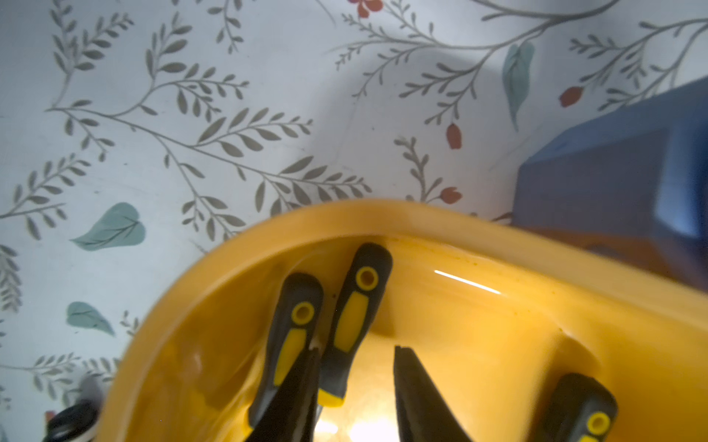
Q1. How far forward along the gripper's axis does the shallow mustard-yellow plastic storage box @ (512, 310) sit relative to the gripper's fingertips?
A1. Estimated 0.6 inches.

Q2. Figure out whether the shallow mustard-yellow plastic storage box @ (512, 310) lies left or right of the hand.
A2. I'd say right.

